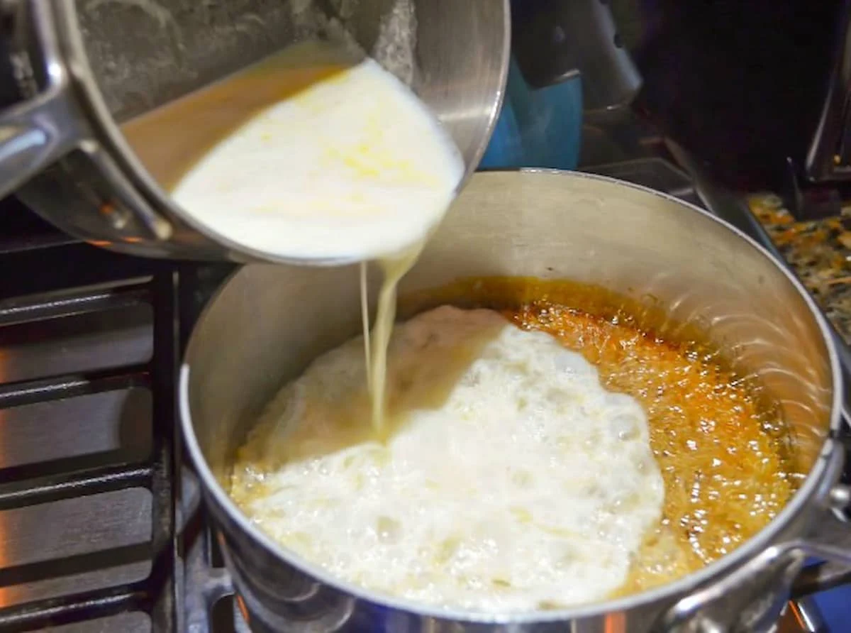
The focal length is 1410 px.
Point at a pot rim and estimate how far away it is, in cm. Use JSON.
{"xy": [566, 612], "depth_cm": 44.5}
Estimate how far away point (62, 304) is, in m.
0.635
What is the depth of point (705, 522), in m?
0.578
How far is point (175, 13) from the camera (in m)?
0.541
